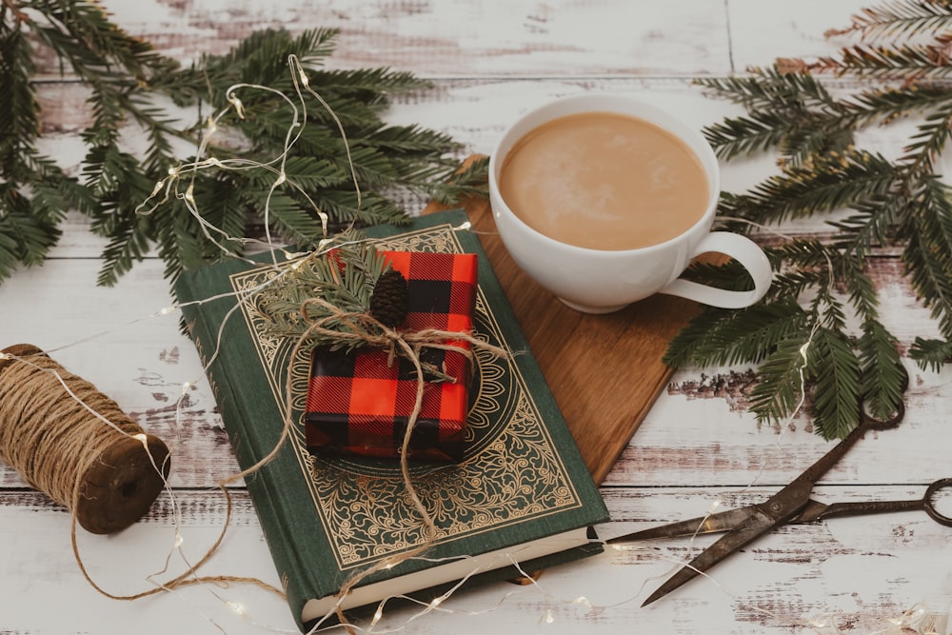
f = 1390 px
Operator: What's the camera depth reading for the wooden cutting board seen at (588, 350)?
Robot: 71.3 cm
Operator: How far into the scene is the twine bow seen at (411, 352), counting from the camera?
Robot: 62.5 cm
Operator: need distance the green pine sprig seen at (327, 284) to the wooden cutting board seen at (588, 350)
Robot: 14.6 cm
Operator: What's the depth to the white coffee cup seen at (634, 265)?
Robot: 65.5 cm
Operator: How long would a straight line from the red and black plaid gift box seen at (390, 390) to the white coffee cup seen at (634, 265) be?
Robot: 12.9 cm
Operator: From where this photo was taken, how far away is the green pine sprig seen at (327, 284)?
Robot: 64.7 cm
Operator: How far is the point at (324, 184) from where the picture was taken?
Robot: 74.2 cm
